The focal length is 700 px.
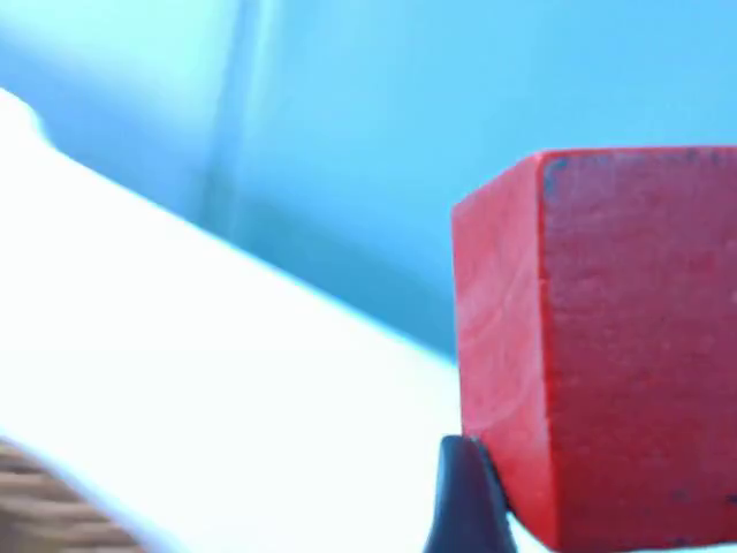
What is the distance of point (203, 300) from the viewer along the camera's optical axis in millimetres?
460

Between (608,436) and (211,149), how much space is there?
19.97 inches

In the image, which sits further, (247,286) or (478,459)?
(247,286)

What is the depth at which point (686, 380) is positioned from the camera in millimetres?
87

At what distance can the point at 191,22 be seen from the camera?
19.34 inches

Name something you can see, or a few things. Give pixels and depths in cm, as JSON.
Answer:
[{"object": "red cube", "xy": [599, 347], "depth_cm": 8.7}, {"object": "grey partition wall", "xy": [461, 138], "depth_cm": 46.2}]

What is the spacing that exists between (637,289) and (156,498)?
32.2cm

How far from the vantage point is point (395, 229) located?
52.9cm

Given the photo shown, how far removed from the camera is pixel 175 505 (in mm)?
359

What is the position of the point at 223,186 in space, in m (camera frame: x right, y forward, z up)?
(-0.115, 0.567, 0.089)

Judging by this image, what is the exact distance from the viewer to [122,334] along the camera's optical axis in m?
0.422

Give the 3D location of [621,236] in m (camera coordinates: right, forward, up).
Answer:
(0.032, 0.088, 0.007)

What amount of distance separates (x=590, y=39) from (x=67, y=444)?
0.353 meters

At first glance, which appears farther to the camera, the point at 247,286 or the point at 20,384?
the point at 247,286

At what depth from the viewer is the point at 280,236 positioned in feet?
1.858

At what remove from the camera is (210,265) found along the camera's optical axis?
1.580ft

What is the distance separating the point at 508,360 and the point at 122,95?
528 mm
